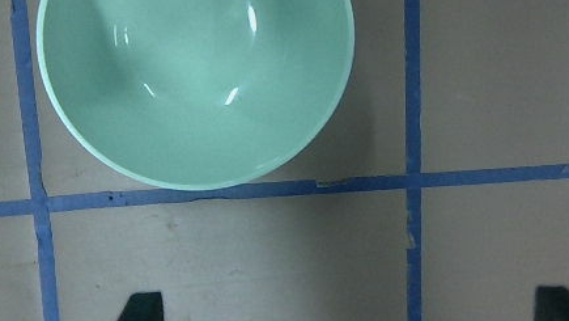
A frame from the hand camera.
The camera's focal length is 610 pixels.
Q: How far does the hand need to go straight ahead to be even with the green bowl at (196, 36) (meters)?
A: 0.210 meters
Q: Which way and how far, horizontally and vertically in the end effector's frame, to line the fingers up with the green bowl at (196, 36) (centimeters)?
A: 7.4 centimeters to the left / 6.3 centimeters up
